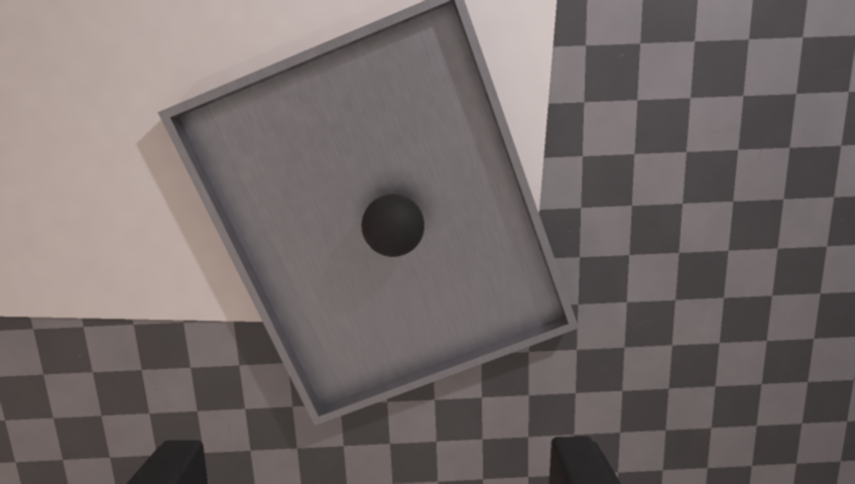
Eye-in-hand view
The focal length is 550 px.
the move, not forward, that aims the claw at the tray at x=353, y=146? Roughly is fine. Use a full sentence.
36 millimetres to the left and 44 millimetres up should do it.

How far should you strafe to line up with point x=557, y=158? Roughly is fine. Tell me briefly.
97 millimetres to the right to line up with point x=557, y=158.

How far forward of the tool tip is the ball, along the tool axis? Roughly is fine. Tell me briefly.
Around 222 millimetres forward.

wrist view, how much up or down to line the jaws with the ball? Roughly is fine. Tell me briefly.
Estimate: 1 millimetre up.

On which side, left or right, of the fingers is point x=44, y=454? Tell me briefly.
That's left.

